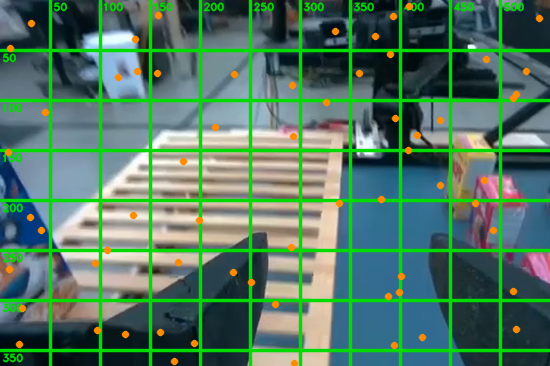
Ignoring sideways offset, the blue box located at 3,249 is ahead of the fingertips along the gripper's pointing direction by eight centimetres.
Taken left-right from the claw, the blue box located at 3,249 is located nineteen centimetres to the left.
